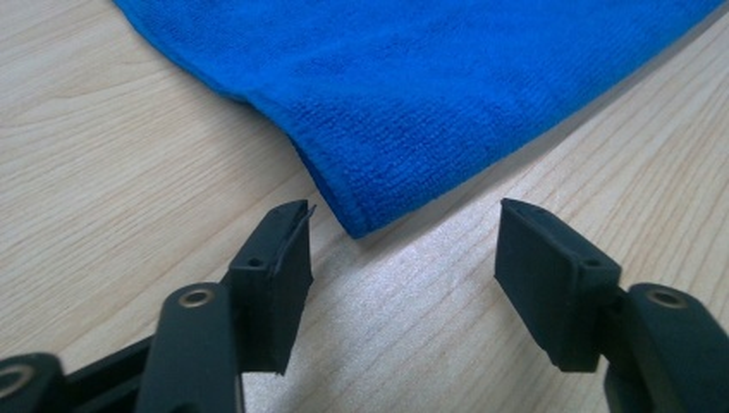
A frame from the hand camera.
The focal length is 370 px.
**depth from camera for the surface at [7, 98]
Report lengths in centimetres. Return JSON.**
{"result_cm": 15.8}

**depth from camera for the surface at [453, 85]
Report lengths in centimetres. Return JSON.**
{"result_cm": 13.2}

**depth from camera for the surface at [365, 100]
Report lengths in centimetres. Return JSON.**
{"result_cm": 12.0}

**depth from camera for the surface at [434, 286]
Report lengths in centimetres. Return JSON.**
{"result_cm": 11.2}

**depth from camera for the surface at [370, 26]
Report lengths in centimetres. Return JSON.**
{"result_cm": 16.3}

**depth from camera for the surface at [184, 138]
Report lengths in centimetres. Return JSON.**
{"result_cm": 14.3}

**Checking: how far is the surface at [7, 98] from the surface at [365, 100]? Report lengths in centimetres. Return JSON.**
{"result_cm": 15.7}

